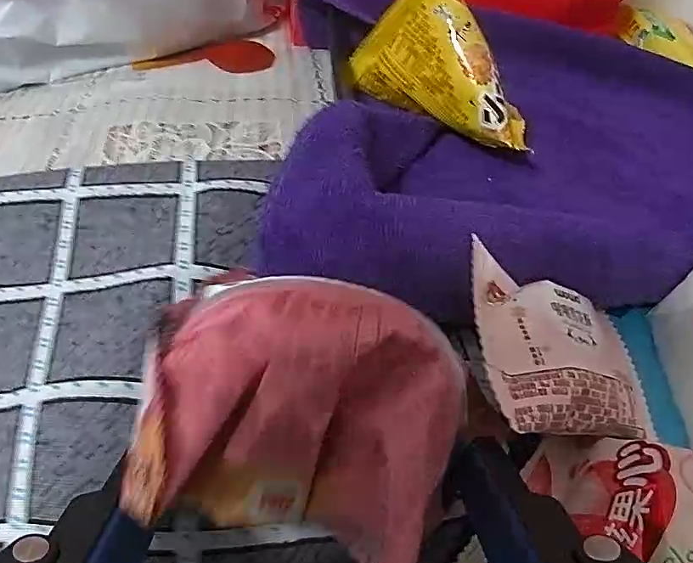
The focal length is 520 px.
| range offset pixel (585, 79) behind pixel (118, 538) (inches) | 8.7 |
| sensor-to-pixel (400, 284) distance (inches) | 5.7 |
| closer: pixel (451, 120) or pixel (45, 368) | pixel (45, 368) |
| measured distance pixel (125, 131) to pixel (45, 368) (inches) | 5.0 |
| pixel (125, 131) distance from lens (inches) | 8.5 |
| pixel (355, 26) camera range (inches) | 9.7 |
